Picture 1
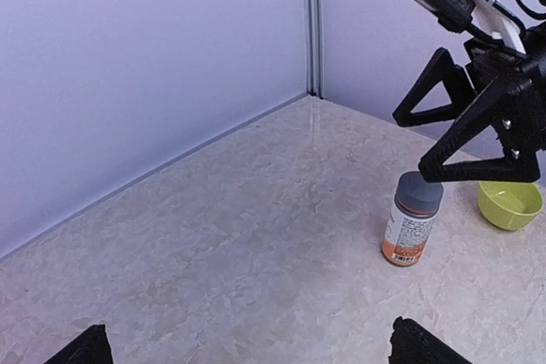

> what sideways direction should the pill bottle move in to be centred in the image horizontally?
Left
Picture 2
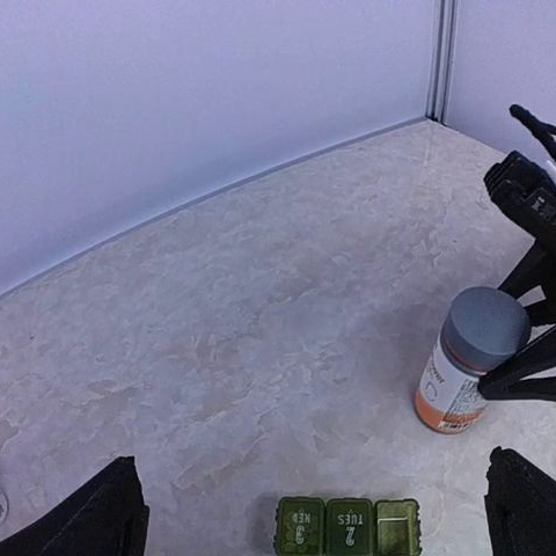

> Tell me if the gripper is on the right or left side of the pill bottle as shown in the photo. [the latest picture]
Left
